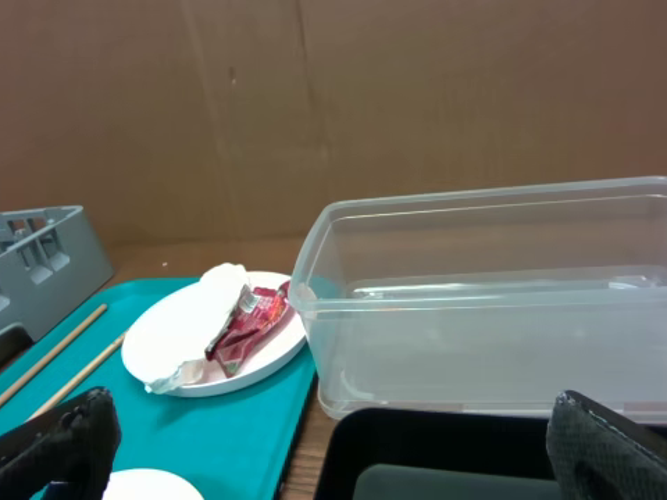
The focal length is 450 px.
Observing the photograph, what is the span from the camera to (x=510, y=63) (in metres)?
0.523

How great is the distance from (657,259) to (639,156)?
18.9cm

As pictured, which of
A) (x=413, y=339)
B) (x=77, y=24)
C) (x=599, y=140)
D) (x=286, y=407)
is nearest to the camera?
(x=413, y=339)

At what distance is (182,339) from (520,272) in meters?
0.338

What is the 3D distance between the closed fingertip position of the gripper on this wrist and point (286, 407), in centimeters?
27.5

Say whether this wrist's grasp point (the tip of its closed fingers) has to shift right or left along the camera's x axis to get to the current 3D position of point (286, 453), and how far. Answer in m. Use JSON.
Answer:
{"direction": "left", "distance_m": 0.031}

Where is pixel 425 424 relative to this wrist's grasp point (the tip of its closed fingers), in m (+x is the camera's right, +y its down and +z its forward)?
(0.058, 0.072, 0.182)

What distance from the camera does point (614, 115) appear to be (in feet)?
1.733

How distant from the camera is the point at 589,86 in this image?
519 millimetres

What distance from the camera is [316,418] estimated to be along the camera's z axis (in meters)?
0.342

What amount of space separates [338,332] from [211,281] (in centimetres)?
23.5

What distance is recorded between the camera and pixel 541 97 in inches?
21.01

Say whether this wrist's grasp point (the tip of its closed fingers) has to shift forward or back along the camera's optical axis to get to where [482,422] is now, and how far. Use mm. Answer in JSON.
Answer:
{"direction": "forward", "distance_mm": 172}

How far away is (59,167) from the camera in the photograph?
701 millimetres

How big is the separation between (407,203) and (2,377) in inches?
17.05

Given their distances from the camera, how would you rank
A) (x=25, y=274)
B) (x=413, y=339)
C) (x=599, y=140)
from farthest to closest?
(x=599, y=140) > (x=25, y=274) > (x=413, y=339)

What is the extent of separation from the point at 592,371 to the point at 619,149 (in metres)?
0.363

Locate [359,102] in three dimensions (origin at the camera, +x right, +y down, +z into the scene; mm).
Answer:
(33, -189, 574)

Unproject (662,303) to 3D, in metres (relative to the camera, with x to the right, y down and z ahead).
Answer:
(0.190, 0.031, 0.259)

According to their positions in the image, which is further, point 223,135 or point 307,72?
point 223,135

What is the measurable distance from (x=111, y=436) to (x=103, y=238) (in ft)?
2.409

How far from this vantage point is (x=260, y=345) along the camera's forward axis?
0.413 meters

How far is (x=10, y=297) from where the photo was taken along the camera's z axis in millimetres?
472

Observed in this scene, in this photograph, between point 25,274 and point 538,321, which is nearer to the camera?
point 538,321

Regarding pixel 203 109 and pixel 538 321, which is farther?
pixel 203 109

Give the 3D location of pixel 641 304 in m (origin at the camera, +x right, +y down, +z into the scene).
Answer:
(0.179, 0.032, 0.261)

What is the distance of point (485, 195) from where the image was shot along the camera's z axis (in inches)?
16.65
